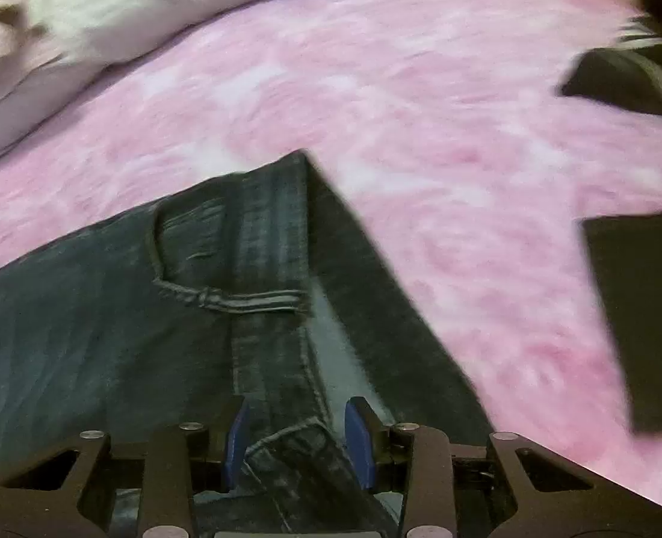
* **pixel [628, 374] distance from lens:** 185 mm
* **d(pixel [424, 401], pixel [431, 98]):** 261 mm
* **distance pixel [628, 374] to pixel [46, 292]:** 379 mm
* **pixel [424, 401] depth from viewpoint:** 198 mm
* **depth separation pixel [646, 224] to pixel [431, 98]:** 126 mm
* **front-most of pixel [125, 174], pixel [46, 292]:** Pixel [46, 292]
